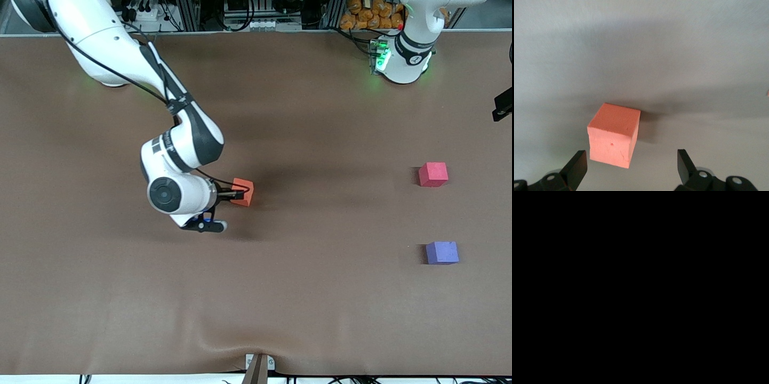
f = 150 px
**How far forward along the approach axis does the block at pixel <614, 136> sit relative to the gripper's fingertips?
a) 3.0 cm
b) 1.9 cm**
b)

**Horizontal alignment with the block at pixel <614, 136> requires moving which way, left or right?
a) right
b) left**
b)

**Relative to the claw's center line in the wrist camera, how far up or down is the block at pixel <614, 136> (centimeters)?**
Up by 1.1 cm.

